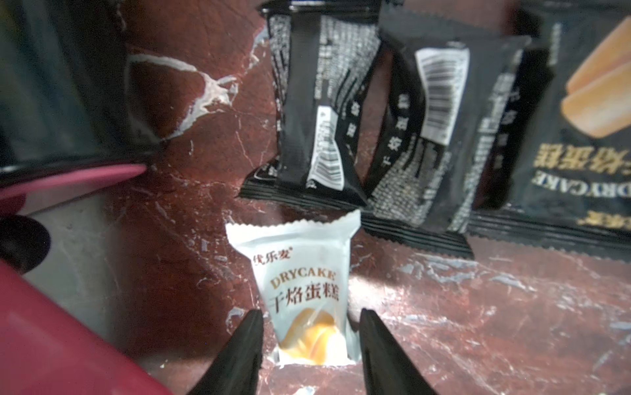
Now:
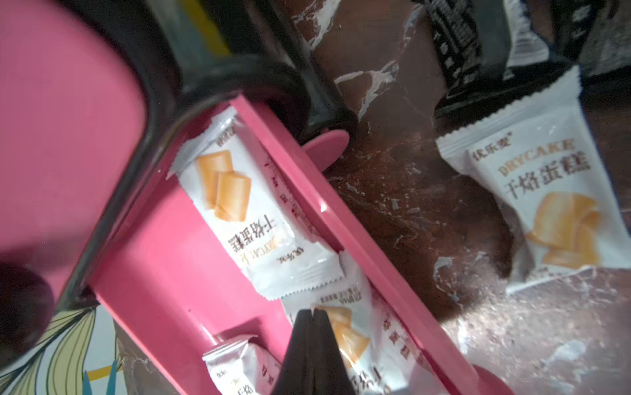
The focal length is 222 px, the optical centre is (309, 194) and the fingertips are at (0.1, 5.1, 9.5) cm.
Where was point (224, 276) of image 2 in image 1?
out of view
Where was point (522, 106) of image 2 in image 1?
[307, 227]
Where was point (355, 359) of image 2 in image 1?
out of view
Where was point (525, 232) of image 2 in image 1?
[277, 339]
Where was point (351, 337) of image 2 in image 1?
out of view
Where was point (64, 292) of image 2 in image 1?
out of view
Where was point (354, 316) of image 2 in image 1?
out of view
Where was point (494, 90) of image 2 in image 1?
[294, 193]
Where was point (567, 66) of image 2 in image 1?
[354, 206]
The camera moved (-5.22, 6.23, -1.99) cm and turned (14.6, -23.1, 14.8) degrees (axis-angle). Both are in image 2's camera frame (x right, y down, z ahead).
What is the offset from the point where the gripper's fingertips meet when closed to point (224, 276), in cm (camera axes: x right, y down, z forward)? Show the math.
In image 1: out of view, so can't triangulate
Estimated depth ≈ 14.8 cm
Right of the camera ≈ -5.7 cm
Down from the camera ≈ 5.1 cm
From the fingertips = (right, down, depth) − fingertips = (-5.7, 5.1, 14.8) − (0.1, 5.1, 9.5) = (-5.8, 0.0, 5.3) cm
Between the fingers? no
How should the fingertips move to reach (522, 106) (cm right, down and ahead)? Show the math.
In image 1: (307, 227)
Lens distortion: small
Corrected for the turn = (307, 227) rotated by (-14.6, 23.1, -14.8) degrees = (423, 281)
Parallax in y = 281 − 106 = 175 px
Pixels from centre = 281 − 194 = 87 px
Depth = (focal length × move down − pixels from centre × move ahead) ÷ parallax = (222 × 6.23 − 87 × (-1.99)) ÷ 175 = (1383.06 − (-173.13)) ÷ 175 = 1556.19 ÷ 175 = 8.9 cm
Right of the camera ≈ 8.5 cm
Down from the camera ≈ -3.3 cm
From the fingertips = (right, down, depth) − fingertips = (8.5, -3.3, 8.9) − (0.1, 5.1, 9.5) = (8.4, -8.4, -0.6) cm
Between the fingers? no
